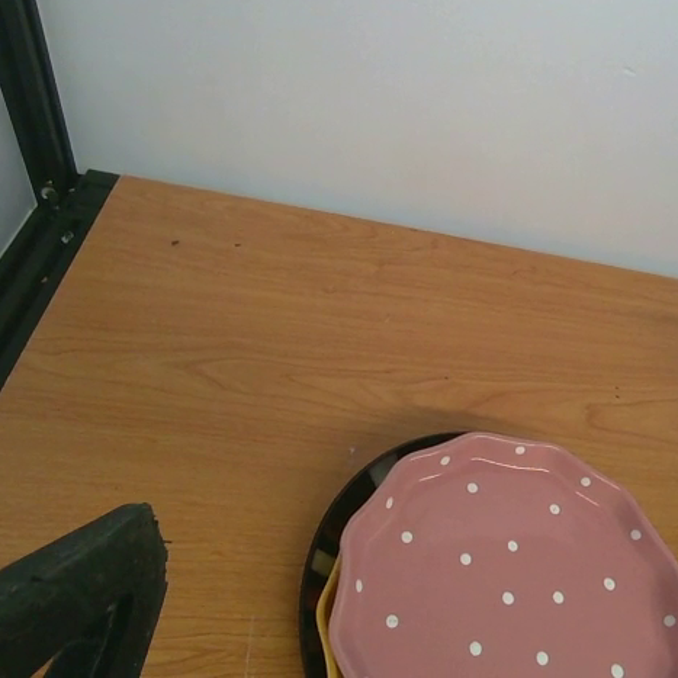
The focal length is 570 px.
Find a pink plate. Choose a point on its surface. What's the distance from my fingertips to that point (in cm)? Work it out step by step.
Where the fingertips would meet: at (430, 539), depth: about 9.5 cm
Pink plate: at (500, 561), depth: about 31.8 cm
Forward = object depth - fingertip depth = 31.8 - 9.5 = 22.3 cm
Right of the fingertips: about 4.2 cm
Down from the fingertips: about 9.4 cm
Total distance = sqrt(forward^2 + right^2 + down^2) = sqrt(22.3^2 + 4.2^2 + 9.4^2) = 24.6 cm
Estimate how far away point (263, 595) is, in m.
0.320
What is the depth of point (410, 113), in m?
0.490
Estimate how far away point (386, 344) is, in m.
0.463
